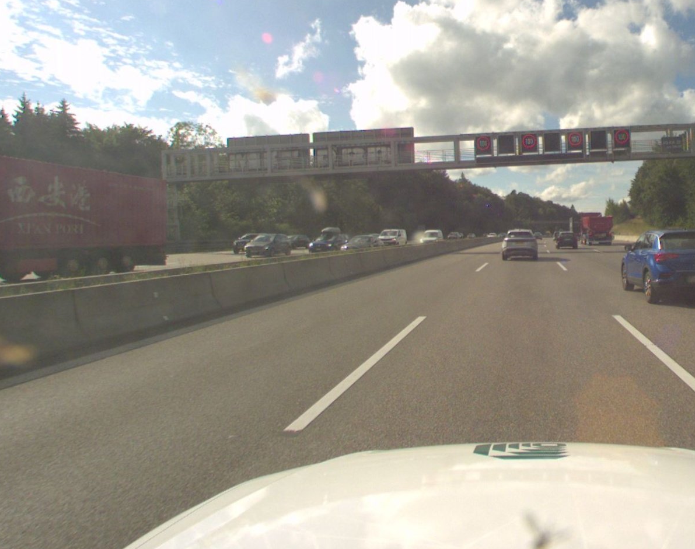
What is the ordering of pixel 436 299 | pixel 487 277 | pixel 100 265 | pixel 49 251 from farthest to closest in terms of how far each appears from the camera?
1. pixel 100 265
2. pixel 49 251
3. pixel 487 277
4. pixel 436 299

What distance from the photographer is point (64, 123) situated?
93163 millimetres

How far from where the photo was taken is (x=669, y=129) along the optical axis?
41349 millimetres

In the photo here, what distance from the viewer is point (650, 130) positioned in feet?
138

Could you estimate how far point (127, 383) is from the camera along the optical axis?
22.5 ft

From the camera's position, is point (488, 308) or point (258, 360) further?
point (488, 308)

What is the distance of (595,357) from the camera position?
6.38m

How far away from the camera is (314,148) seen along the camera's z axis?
51805 millimetres

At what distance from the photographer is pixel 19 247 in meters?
21.7

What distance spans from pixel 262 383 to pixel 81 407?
4.90 feet

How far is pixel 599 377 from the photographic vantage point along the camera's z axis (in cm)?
540

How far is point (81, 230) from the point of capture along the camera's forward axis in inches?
951

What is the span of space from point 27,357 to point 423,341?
476 centimetres

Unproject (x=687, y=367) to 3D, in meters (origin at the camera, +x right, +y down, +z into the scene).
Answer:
(3.63, 1.04, 5.48)

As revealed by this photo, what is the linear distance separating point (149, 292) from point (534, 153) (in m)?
39.1

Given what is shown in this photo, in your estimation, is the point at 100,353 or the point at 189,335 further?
the point at 189,335

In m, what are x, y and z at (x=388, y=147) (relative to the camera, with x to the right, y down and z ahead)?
(3.81, -10.93, 49.99)

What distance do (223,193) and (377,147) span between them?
124 ft

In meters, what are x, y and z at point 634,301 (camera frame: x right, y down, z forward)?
(5.94, 0.62, 10.81)

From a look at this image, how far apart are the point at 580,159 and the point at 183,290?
38.4m

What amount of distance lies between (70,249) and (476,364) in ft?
68.9

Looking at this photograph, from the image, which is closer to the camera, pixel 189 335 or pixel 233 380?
pixel 233 380

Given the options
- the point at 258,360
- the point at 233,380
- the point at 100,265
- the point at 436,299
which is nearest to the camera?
the point at 233,380
